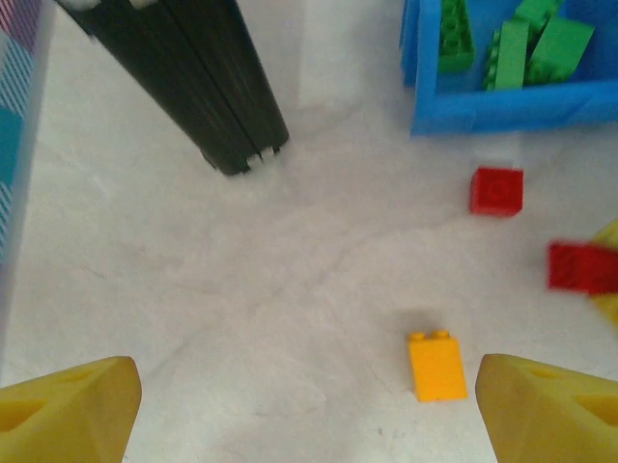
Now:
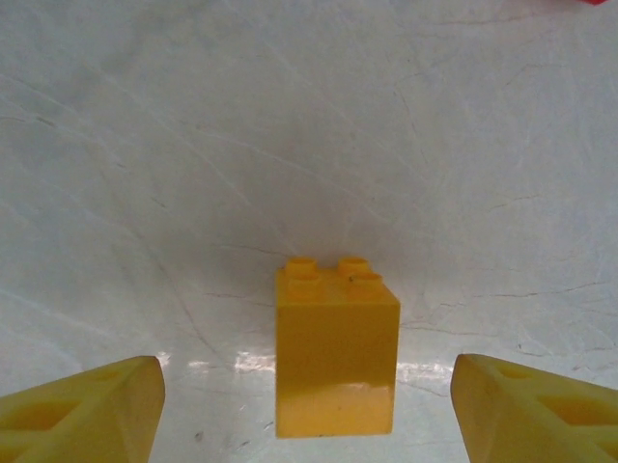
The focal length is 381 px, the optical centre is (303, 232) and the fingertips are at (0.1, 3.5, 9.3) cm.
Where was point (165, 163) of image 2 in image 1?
[354, 301]
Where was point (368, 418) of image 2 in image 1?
[455, 389]
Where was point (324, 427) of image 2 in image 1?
[438, 394]
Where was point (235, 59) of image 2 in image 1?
[375, 259]
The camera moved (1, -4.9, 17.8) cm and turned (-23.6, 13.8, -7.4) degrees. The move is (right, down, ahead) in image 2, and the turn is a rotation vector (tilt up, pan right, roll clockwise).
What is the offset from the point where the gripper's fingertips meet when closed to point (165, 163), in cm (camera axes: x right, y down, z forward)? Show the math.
Match in image 1: (354, 301)
Lens distortion: small
Without the rotation = (354, 301) rotated by (23.6, -13.8, 7.4) degrees = (262, 141)
Disparity in x = 262 − 165 = 97 px
Pixels from centre = 262 − 303 = -41 px
Depth = (focal length × move right − pixels from centre × move ahead) ÷ disparity = (381 × 1 − (-41) × 17.8) ÷ 97 = (381 − (-729.8)) ÷ 97 = 1110.8 ÷ 97 = 11.5 cm
Right of the camera = (x − centre x) × depth ÷ focal length = (165 − 303) × 11.5 ÷ 381 = -4.2 cm
Down from the camera = (y − centre y) × depth ÷ focal length = (163 − 232) × 11.5 ÷ 381 = -2.1 cm
From the fingertips = (right, down, depth) − fingertips = (-4.2, -2.1, 11.5) − (0.1, 3.5, 9.3) = (-4.3, -5.6, 2.2) cm
Is that point where the fingertips would close? no
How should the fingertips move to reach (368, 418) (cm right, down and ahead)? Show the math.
Match in image 1: (455, 389)
Lens distortion: small
Without the rotation = (455, 389) rotated by (23.6, -13.8, 7.4) degrees = (339, 230)
Disparity in y = 230 − 418 = -188 px
Pixels from centre = 230 − 232 = -2 px
Depth = (focal length × move down − pixels from centre × move ahead) ÷ disparity = (381 × (-4.9) − (-2) × 17.8) ÷ (-188) = (-1866.9 − (-35.6)) ÷ (-188) = -1831.3 ÷ (-188) = 9.7 cm
Right of the camera = (x − centre x) × depth ÷ focal length = (368 − 303) × 9.7 ÷ 381 = 1.7 cm
Down from the camera = (y − centre y) × depth ÷ focal length = (418 − 232) × 9.7 ÷ 381 = 4.7 cm
From the fingertips = (right, down, depth) − fingertips = (1.7, 4.7, 9.7) − (0.1, 3.5, 9.3) = (1.6, 1.2, 0.4) cm
Is that point where the fingertips would close? maybe
